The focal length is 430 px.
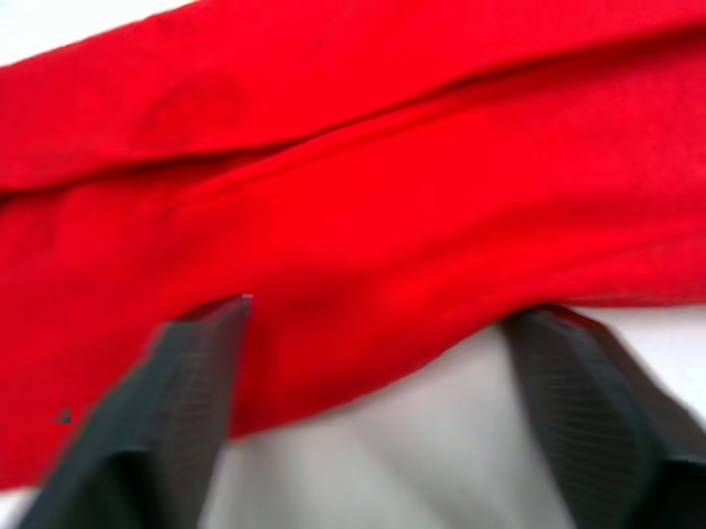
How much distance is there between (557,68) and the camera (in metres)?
0.098

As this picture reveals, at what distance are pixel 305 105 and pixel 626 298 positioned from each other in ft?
0.295

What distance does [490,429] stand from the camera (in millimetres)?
90

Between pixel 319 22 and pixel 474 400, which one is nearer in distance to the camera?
pixel 474 400

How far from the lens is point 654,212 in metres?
0.085

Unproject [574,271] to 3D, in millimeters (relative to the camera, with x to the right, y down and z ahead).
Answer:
(44, 2, 86)

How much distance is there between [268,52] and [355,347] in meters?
0.094

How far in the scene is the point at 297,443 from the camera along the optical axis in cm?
9.7

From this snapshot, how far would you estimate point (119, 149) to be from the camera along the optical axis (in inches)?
5.24

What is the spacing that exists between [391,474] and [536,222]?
62 mm

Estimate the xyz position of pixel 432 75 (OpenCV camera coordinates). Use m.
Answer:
(0.019, -0.045, 0.105)

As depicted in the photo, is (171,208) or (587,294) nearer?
(587,294)

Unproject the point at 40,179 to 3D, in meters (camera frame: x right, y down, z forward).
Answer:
(-0.101, -0.027, 0.138)

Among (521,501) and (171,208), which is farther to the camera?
(171,208)

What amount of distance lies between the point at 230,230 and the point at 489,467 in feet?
0.268

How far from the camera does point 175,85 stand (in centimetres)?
14.0

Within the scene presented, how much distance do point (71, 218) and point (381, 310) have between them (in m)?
0.103

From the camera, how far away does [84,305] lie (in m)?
0.121

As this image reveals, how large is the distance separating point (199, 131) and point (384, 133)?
56 mm

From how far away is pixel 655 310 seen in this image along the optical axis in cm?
8.9

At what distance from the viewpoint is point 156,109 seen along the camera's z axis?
0.138m
